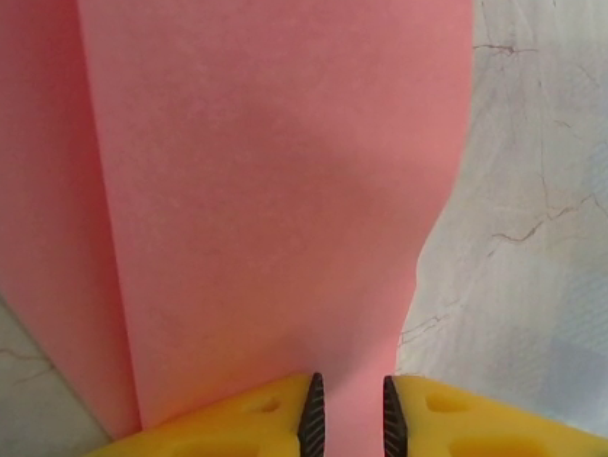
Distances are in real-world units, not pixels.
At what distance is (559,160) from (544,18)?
0.04m

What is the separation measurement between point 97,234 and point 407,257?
2.37 inches

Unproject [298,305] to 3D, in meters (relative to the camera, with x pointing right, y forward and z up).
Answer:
(-0.001, 0.090, -0.012)

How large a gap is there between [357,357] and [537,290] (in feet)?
0.28

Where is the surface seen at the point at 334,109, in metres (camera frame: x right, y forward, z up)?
(0.005, 0.086, 0.018)

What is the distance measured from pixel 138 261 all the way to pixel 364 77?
0.146ft

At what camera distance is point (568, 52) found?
0.14 meters

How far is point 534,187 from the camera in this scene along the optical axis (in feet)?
0.49

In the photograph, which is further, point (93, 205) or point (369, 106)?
point (369, 106)

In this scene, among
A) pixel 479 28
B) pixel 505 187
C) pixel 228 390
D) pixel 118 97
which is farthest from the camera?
pixel 505 187

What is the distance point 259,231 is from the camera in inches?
3.20

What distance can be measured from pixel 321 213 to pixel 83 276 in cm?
3.6

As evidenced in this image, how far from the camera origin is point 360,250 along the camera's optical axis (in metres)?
0.10

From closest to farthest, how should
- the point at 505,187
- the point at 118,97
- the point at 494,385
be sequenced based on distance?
1. the point at 118,97
2. the point at 505,187
3. the point at 494,385

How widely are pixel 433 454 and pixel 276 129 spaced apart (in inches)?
1.80

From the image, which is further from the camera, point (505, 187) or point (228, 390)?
point (505, 187)

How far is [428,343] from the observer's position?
127 millimetres

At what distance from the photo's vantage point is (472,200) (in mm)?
126

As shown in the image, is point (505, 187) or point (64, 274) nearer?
point (64, 274)

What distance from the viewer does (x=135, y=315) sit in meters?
0.07

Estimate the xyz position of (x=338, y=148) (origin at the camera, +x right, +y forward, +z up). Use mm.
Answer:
(6, 88, 12)

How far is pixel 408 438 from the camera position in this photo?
70 mm

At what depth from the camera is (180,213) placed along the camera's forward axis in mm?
72
